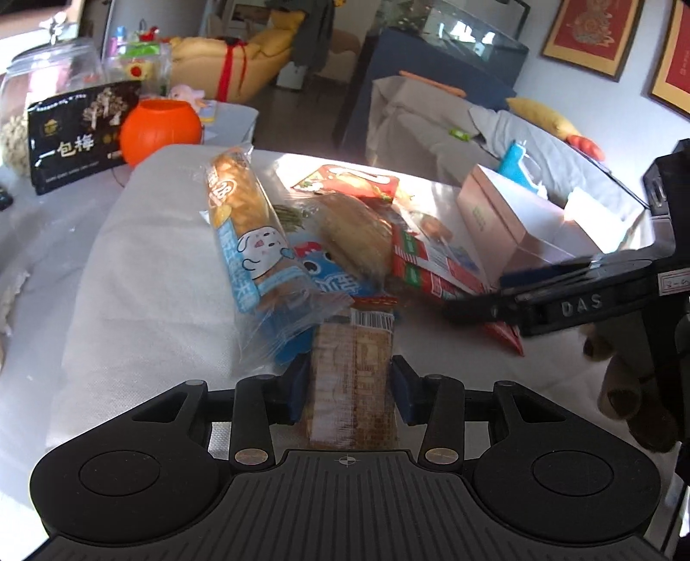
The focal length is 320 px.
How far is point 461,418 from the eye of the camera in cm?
7.5

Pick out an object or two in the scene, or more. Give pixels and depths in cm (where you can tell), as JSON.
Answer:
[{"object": "clear-wrapped brown biscuit pack", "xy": [354, 370]}, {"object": "white worktop", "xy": [142, 276], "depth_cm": 17.7}, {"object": "blue cartoon wrapper", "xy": [245, 225], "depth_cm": 17.9}]

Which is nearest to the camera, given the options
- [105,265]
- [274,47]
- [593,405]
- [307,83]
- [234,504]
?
[234,504]

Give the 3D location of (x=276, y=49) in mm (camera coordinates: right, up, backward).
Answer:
(-383, 1296, -1393)

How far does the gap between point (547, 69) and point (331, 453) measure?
229.5cm

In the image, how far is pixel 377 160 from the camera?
1.62 meters

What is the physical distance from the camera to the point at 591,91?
111.1 cm

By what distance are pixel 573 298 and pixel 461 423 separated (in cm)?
9.1

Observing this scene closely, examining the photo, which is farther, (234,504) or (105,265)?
(105,265)

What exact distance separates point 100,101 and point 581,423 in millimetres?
682

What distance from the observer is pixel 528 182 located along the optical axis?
3.169ft

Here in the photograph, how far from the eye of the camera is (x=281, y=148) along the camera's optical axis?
181.9 centimetres

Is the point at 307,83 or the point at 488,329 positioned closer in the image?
the point at 488,329

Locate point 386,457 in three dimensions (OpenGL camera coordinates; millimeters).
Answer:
(9, -36, -61)

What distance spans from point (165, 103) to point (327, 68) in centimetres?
266.9

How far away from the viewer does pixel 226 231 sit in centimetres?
18.2

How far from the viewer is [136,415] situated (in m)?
0.07

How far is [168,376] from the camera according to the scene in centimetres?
13.7
